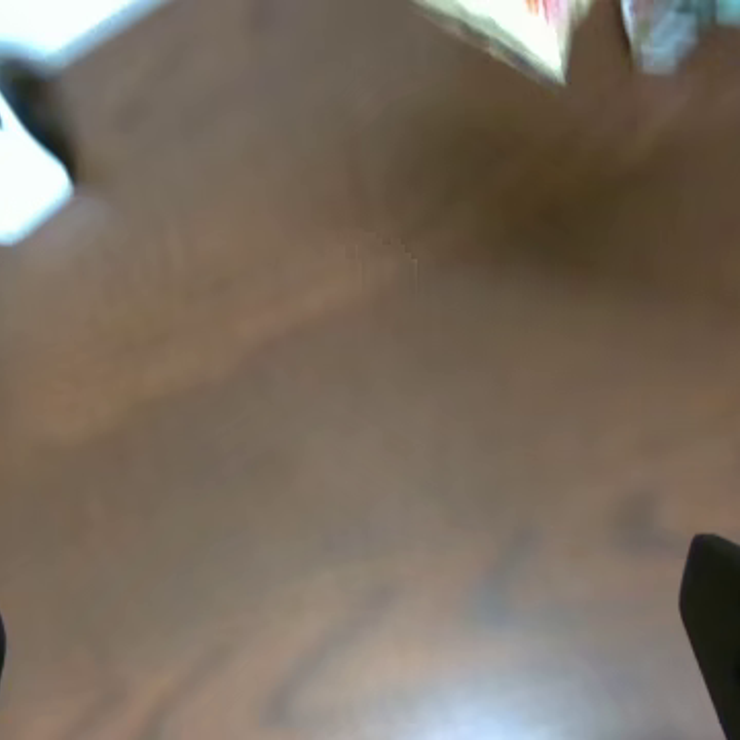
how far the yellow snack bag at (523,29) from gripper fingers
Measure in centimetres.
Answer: About 40.6 centimetres straight-line.
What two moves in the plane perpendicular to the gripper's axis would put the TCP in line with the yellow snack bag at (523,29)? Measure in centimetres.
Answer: It's 12.0 centimetres right and 9.1 centimetres up in the gripper's frame.
